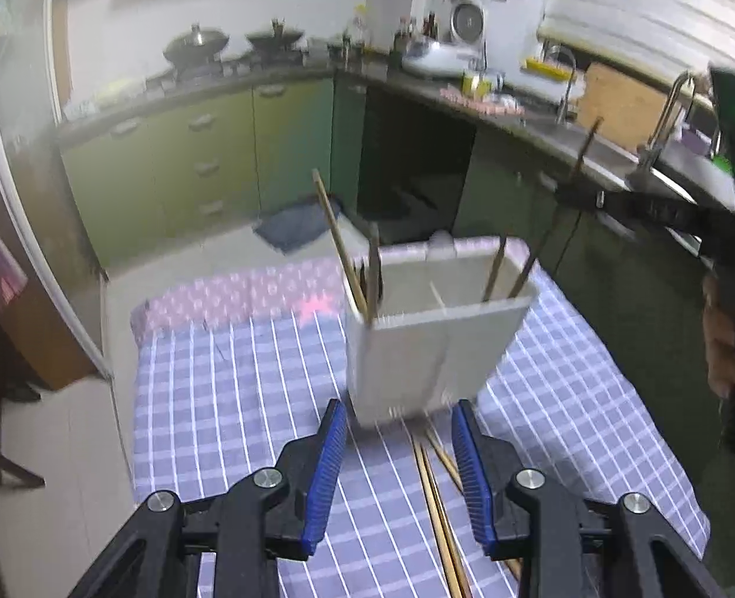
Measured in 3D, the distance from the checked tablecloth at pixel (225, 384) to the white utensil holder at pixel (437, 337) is 241 millimeters.
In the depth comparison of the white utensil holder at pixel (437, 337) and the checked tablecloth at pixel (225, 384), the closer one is the white utensil holder.
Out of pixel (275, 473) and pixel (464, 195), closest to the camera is pixel (275, 473).
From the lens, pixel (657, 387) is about 687 millimeters away.
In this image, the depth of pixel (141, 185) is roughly 1304 millimeters.
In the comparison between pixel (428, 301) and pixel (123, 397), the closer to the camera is pixel (428, 301).
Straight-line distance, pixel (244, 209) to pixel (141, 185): 564 millimeters.
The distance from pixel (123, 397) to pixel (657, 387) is 1702 millimeters.
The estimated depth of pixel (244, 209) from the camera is 1728 millimeters.
